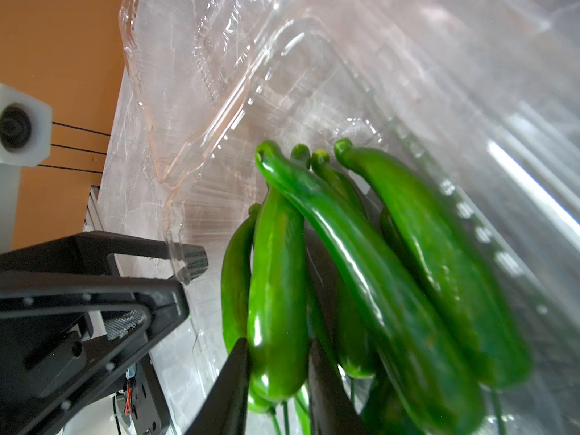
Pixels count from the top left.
From the viewpoint of this photo, the spot at (428,245) is 83 mm away.
From the viewpoint of this photo, the spot at (141,295) is 93 mm away.
From the viewpoint of this photo, the spot at (429,302) is 79 mm away.
From the viewpoint of this photo, the spot at (34,285) is 78 mm away.
